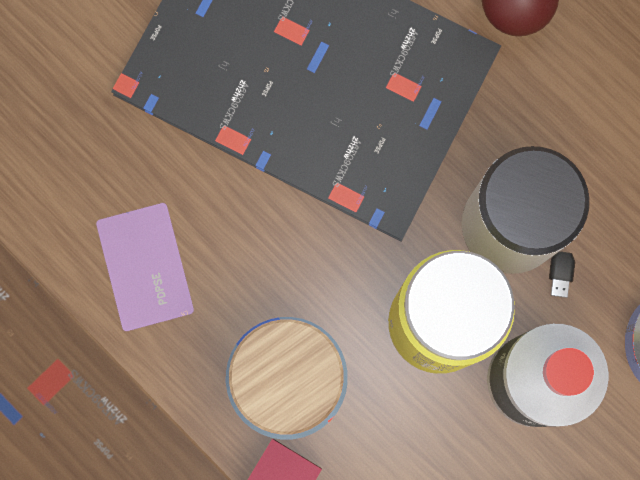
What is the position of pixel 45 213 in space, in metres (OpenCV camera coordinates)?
(-0.205, -0.020, 0.975)

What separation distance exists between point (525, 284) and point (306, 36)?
248mm

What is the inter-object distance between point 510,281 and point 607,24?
21.3 centimetres

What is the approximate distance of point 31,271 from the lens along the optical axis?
0.969 meters

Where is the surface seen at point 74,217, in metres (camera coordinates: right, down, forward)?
(-0.183, -0.017, 0.975)

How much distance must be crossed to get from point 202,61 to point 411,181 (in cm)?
18.1

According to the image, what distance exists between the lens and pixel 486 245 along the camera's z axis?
2.971 feet

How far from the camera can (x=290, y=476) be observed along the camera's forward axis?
90.8cm

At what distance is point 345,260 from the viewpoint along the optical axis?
3.188 ft

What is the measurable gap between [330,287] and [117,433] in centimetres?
90.9

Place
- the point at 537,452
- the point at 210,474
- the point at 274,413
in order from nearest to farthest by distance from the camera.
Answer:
the point at 274,413, the point at 537,452, the point at 210,474

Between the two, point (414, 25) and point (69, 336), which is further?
point (69, 336)

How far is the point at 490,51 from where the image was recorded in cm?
98.5

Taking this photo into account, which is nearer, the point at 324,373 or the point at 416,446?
the point at 324,373

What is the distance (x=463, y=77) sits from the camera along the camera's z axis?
982 mm

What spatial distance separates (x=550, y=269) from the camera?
3.167 ft

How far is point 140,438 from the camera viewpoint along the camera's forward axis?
1.799 m
